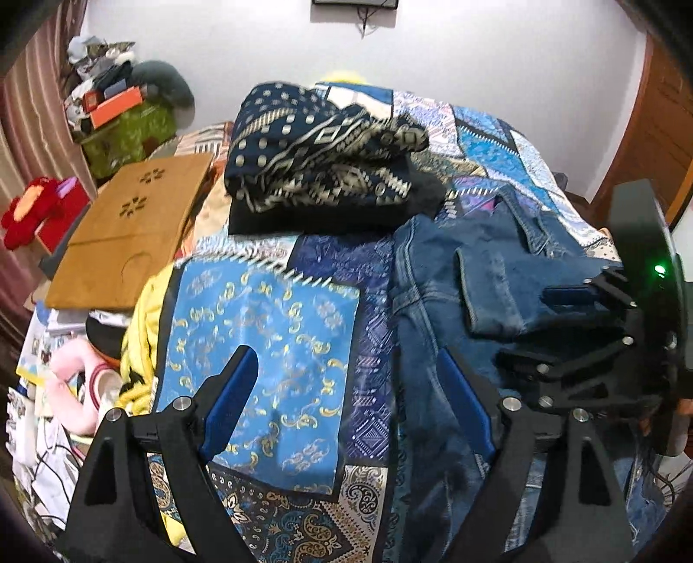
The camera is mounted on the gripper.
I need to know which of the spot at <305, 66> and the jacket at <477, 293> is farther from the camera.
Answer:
The spot at <305, 66> sits farther back.
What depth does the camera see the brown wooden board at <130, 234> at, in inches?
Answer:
15.3 in, roughly.
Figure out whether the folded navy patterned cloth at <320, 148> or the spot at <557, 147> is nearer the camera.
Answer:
Should be the folded navy patterned cloth at <320, 148>.
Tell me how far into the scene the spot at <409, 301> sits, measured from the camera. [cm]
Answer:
About 21.9 cm from the camera.
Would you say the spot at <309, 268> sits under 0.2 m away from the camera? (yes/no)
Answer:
no
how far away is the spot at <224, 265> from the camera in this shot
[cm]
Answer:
Depth: 24.2 cm.
